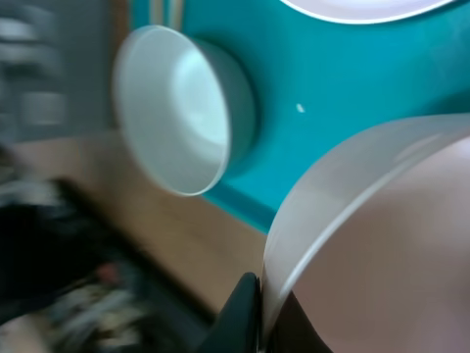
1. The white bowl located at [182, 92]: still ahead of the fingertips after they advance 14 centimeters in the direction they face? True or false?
true
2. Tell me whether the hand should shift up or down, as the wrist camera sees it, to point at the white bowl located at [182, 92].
For the jaws to point directly at the white bowl located at [182, 92], the camera frame direction is up.
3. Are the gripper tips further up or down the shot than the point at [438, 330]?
In the shot, the gripper tips appear further up.
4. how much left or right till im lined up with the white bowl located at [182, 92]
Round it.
With respect to the gripper tips, the lateral displacement of the white bowl located at [182, 92] is 7 centimeters left.
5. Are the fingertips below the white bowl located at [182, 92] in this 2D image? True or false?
True.
